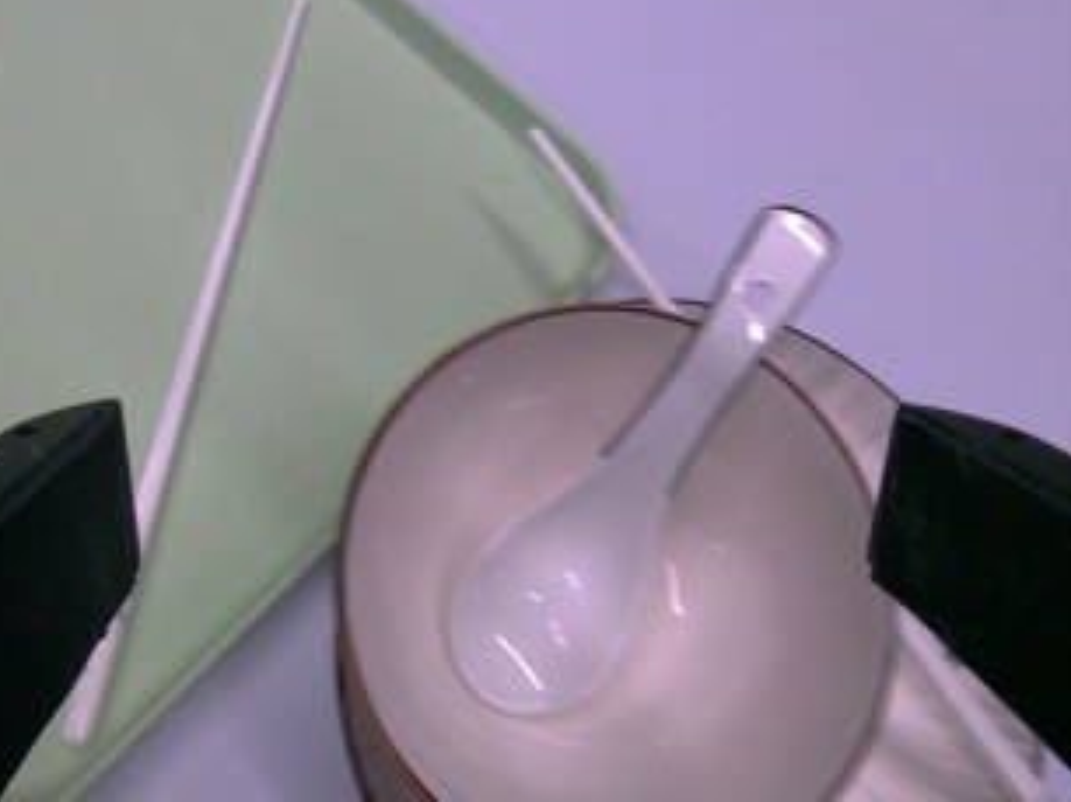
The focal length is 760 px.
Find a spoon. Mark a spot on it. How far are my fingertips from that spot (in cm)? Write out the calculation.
Where the fingertips would meet: at (495, 439), depth ≈ 11.2 cm
Spoon: at (607, 523), depth ≈ 18.3 cm
Ahead = object depth - fingertip depth = 18.3 - 11.2 = 7.1 cm
Right of the fingertips ≈ 3.3 cm
Down from the fingertips ≈ 2.6 cm
Total distance = √(ahead² + right² + down²) = √(7.1² + 3.3² + 2.6²) = 8.2 cm
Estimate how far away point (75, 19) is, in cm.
26.2
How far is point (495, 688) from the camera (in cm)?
18.8
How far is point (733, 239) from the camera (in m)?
0.254
